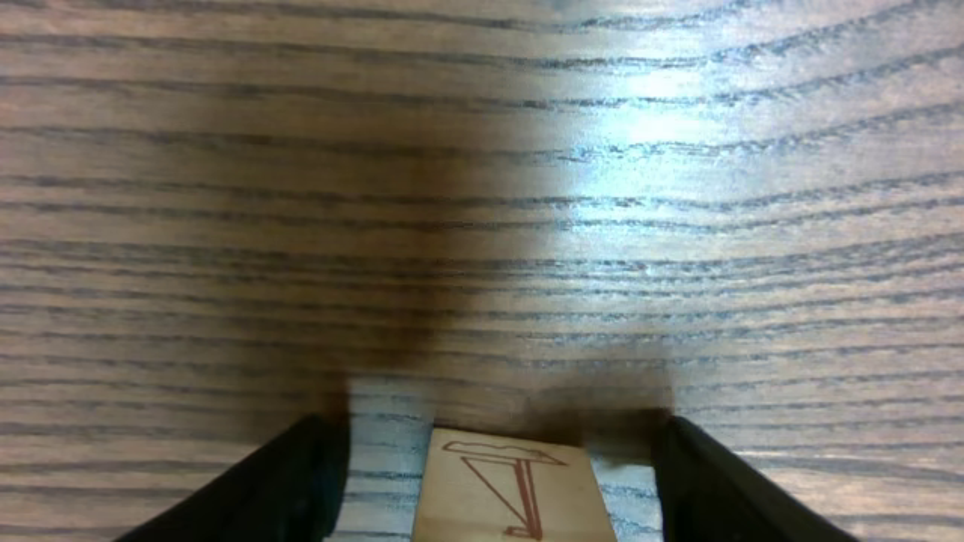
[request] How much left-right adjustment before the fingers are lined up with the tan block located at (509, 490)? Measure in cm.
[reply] Seen from the wrist camera, the tan block located at (509, 490) is offset from the fingertips by 0.5 cm to the right.
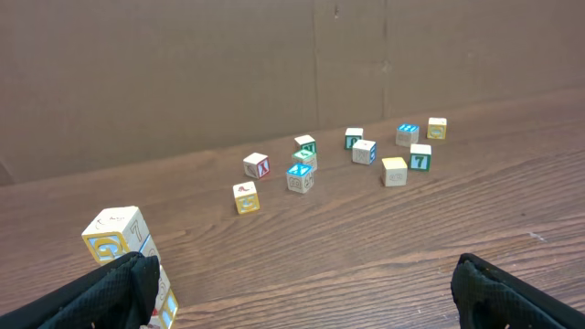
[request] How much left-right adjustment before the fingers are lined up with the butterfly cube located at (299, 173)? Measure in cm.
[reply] Seen from the wrist camera, the butterfly cube located at (299, 173) is offset from the fingertips by 0.8 cm to the right.
